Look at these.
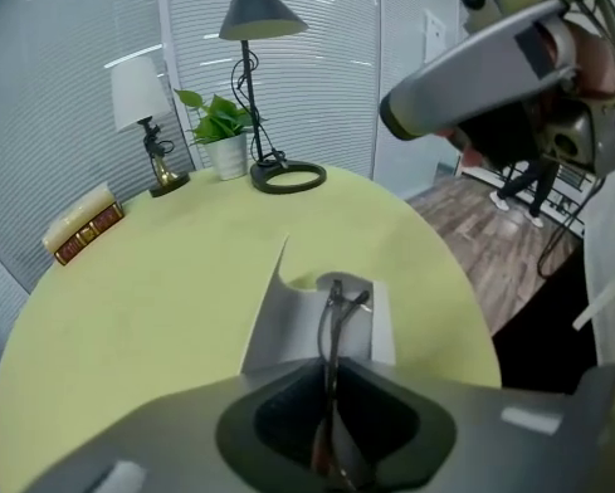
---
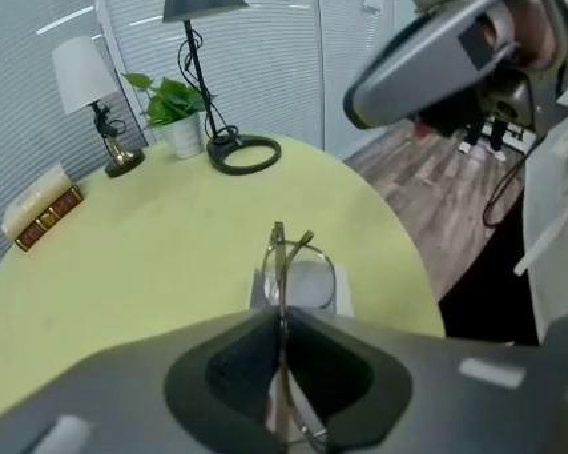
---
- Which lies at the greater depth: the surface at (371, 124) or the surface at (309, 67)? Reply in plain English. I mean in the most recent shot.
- Between the surface at (371, 124) and the surface at (309, 67), the more distant from the lens is the surface at (309, 67).
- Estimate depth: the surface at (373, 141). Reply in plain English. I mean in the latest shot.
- The depth at the surface at (373, 141) is 1989mm.
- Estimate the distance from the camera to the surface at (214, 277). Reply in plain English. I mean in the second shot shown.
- Along the camera's viewing axis, the surface at (214, 277) is 228mm out.
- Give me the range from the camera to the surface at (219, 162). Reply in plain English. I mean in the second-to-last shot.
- The surface at (219, 162) appears at a camera distance of 422mm.
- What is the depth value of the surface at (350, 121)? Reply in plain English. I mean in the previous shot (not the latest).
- The camera is separated from the surface at (350, 121) by 980mm.
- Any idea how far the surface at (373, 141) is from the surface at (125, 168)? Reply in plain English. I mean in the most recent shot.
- A string stretched from the surface at (373, 141) to the surface at (125, 168) would measure 2237mm.
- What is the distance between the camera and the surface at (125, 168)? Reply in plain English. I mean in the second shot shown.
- The distance from the camera to the surface at (125, 168) is 458mm.
